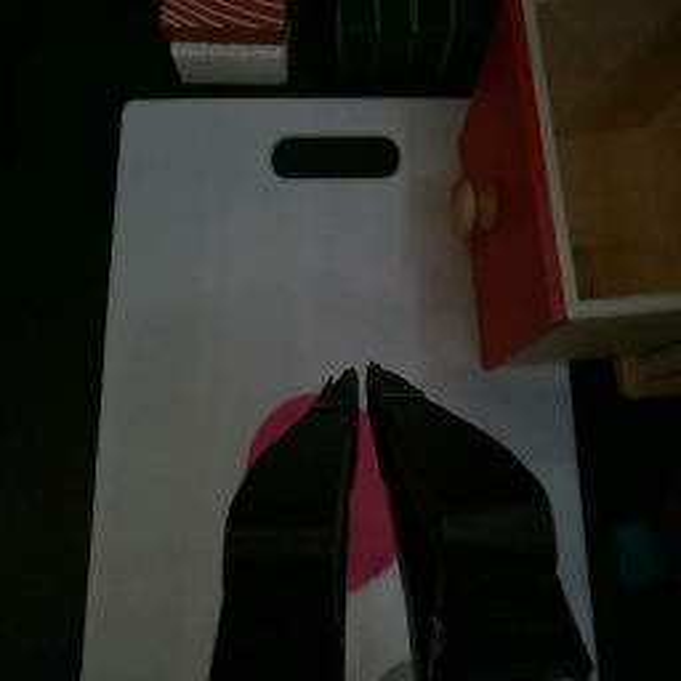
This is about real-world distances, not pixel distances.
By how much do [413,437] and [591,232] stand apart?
0.748 ft

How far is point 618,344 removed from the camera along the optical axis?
215 mm

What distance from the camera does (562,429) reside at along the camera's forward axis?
0.247 metres

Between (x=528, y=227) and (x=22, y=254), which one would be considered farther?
(x=22, y=254)

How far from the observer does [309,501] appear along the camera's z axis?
76mm

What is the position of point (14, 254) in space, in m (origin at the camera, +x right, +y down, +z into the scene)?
(-0.206, -0.041, 0.261)

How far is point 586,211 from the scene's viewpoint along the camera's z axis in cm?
26.2

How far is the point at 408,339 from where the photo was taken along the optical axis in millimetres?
255

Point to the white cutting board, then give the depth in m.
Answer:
[214, 293], 0.258 m

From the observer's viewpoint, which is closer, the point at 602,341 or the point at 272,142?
the point at 602,341

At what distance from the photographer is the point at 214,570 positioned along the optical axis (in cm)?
23.2

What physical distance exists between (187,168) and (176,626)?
207mm

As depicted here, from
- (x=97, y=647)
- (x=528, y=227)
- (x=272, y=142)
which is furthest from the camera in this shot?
(x=272, y=142)

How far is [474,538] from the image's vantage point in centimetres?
7.1

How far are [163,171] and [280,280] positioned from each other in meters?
0.096

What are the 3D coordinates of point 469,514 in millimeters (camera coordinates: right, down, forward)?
(22, 23, 72)

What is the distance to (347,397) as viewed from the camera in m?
0.116
